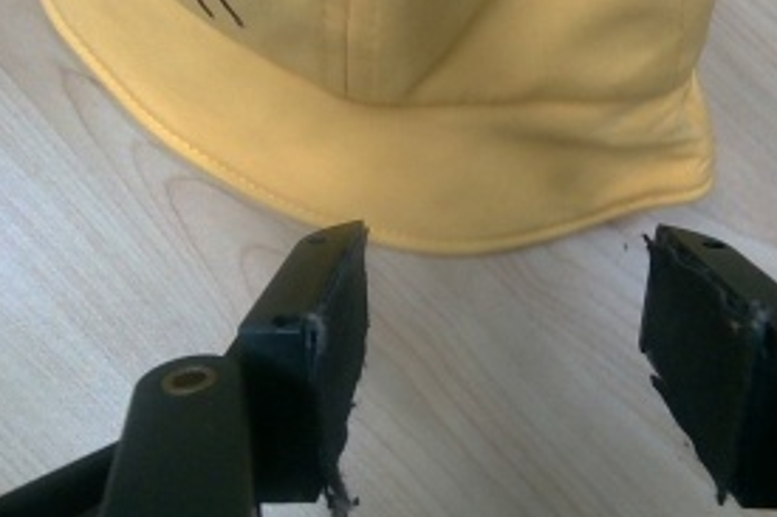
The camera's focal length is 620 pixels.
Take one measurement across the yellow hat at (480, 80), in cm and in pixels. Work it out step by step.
Actual size ≈ 16.1 cm
Opposite edges: (103, 80), (696, 80)
Size in pixels = 696 - 103 = 593 px
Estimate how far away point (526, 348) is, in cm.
18.2
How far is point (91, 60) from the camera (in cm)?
17.5
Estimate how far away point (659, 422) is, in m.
0.183
